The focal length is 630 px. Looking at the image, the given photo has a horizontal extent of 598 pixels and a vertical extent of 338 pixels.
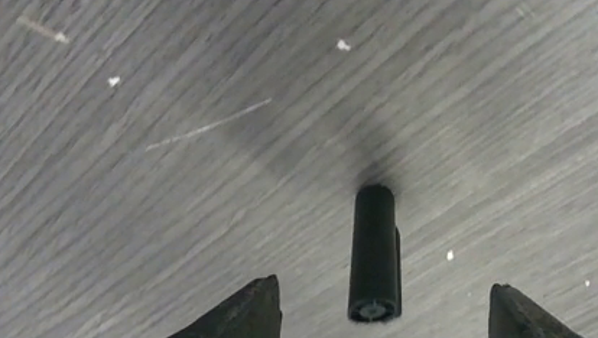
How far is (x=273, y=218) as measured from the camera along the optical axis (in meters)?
0.180

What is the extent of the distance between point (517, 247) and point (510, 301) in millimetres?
61

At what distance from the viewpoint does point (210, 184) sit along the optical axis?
17.5cm

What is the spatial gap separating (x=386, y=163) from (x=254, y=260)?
54 mm

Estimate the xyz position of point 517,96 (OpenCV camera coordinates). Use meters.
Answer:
(0.053, -0.018, 0.147)

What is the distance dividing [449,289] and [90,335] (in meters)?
0.124

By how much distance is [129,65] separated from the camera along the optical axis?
0.512ft

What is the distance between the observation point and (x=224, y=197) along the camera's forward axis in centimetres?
17.8

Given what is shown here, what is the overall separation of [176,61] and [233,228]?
0.053 m

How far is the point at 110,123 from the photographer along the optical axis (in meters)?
0.167

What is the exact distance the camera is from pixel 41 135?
172 mm

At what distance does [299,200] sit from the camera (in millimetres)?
175

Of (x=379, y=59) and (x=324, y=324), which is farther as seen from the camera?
(x=324, y=324)

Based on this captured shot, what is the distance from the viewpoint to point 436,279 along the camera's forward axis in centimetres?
18.8

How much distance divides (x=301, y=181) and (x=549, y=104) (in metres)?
0.067

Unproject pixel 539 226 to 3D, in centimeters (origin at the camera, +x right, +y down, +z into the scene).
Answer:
(6.9, 1.6, 17.1)

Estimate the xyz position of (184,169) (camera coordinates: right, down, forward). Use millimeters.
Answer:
(-30, 1, 173)

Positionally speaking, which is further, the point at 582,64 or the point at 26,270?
the point at 26,270

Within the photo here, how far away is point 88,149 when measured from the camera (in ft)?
0.567

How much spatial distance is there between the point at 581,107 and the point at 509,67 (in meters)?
0.022

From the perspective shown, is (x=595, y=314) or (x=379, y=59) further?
(x=595, y=314)
